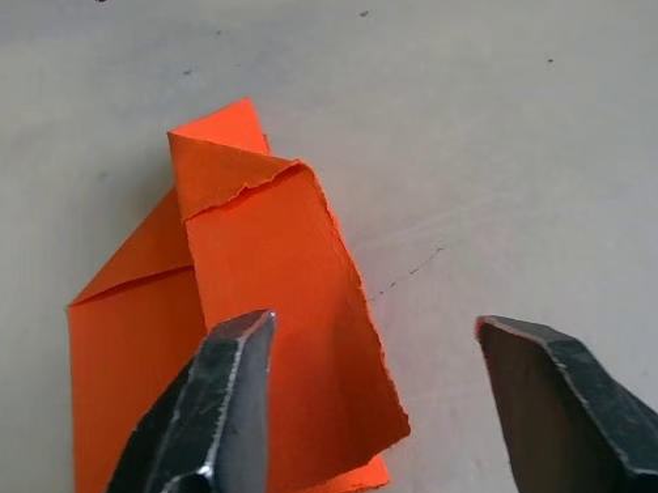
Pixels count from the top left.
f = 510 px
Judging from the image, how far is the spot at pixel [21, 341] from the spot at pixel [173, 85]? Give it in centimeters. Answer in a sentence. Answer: Measured in 3D, the distance from the spot at pixel [21, 341] to the spot at pixel [173, 85] is 10.8 cm.
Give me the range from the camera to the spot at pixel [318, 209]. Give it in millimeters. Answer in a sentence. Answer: From the lens, the spot at pixel [318, 209] is about 125 mm away.
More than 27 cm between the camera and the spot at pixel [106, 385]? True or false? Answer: false
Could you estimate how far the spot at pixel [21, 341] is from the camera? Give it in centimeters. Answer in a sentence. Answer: From where the picture was taken, the spot at pixel [21, 341] is about 14.3 cm away.
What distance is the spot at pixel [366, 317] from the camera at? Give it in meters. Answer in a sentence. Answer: Looking through the camera, the spot at pixel [366, 317] is about 0.110 m away.
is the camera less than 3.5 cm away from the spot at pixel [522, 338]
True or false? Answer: false
